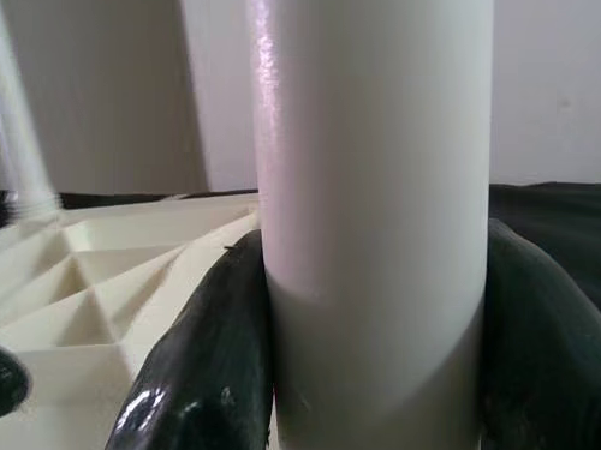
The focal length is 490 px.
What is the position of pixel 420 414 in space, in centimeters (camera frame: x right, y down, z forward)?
(1.7, 2.7, 6.9)

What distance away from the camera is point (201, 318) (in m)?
0.066

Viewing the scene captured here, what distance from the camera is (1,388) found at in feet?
0.487

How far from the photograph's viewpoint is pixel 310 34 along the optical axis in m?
0.061

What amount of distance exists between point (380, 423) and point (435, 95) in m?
0.046

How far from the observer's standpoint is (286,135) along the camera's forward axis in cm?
6.7

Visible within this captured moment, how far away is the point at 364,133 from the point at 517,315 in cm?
3.2

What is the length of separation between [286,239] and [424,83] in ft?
0.093

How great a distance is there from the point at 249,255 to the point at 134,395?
27 mm

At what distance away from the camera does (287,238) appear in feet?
0.229

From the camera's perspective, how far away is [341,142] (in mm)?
62

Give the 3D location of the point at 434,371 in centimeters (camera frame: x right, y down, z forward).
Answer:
(1.9, 2.0, 6.7)

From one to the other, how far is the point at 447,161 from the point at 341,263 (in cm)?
1.9

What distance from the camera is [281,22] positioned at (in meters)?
0.064

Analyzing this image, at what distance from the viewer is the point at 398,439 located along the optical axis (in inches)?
2.77

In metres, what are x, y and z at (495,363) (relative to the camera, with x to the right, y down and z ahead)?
(0.027, 0.019, 0.067)

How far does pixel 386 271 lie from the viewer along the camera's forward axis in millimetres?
64

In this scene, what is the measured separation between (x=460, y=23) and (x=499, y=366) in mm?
46
